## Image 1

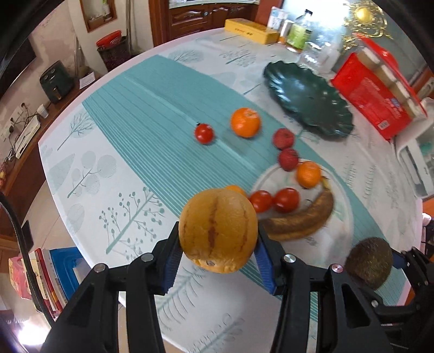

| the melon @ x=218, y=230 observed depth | 3.2 in. |
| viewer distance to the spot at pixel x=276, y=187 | 8.8 in. |
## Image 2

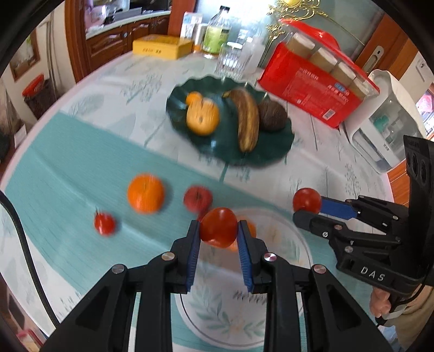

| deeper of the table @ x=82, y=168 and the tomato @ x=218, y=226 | The table. |
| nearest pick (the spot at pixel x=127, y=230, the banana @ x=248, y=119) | The spot at pixel x=127, y=230. |
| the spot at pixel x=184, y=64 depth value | 14.8 in. |
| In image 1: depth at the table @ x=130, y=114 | 9.7 in. |
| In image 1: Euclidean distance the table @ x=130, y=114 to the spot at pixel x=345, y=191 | 16.0 in. |
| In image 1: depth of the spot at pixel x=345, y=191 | 9.3 in. |
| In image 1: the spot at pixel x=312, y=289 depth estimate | 2.3 in. |
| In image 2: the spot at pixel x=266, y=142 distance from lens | 11.2 in. |
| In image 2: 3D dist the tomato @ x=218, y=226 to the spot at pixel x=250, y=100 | 8.9 in. |
